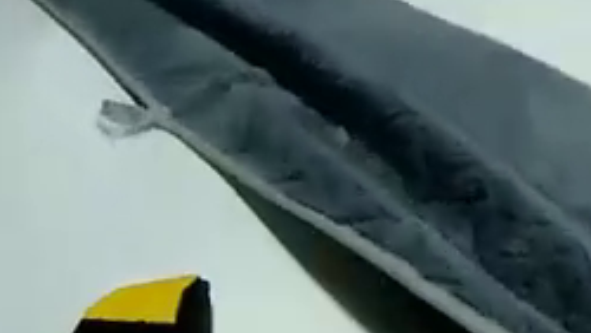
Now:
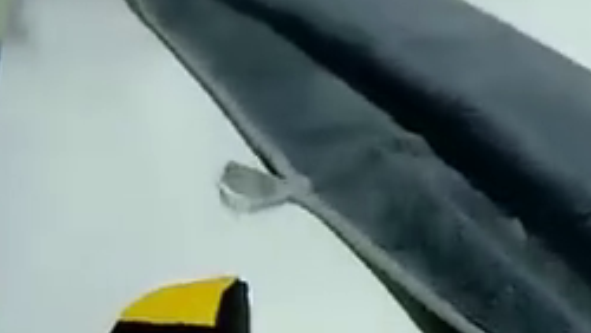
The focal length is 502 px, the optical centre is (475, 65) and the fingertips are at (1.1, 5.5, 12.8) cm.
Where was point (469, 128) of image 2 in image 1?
[308, 61]
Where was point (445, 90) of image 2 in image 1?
[287, 30]
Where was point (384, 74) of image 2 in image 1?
[234, 21]
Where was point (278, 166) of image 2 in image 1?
[146, 101]
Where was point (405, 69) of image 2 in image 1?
[253, 15]
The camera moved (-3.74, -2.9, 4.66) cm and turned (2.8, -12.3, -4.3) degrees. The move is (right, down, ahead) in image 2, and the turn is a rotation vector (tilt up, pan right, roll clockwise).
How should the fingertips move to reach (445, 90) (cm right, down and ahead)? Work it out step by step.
Same point in image 1: (287, 30)
Lens distortion: too large to triangulate
Depth by eye ≈ 31.6 cm
Right of the camera = (x - centre x) * depth / focal length = (445 - 475) * 31.6 / 502 = -1.9 cm
Down from the camera = (y - centre y) * depth / focal length = (90 - 65) * 31.6 / 502 = 1.6 cm
From the fingertips = (right, down, depth) - fingertips = (-1.9, 1.6, 31.6) - (1.1, 5.5, 12.8) = (-3.0, -3.9, 18.8) cm
Would closing now pinch that exact spot? no
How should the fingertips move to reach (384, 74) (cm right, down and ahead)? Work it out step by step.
Same point in image 1: (234, 21)
Lens distortion: too large to triangulate
Depth by eye ≈ 32.6 cm
Right of the camera = (x - centre x) * depth / focal length = (384 - 475) * 32.6 / 502 = -5.9 cm
Down from the camera = (y - centre y) * depth / focal length = (74 - 65) * 32.6 / 502 = 0.6 cm
From the fingertips = (right, down, depth) - fingertips = (-5.9, 0.6, 32.6) - (1.1, 5.5, 12.8) = (-7.0, -4.9, 19.8) cm
Would closing now pinch that exact spot? no
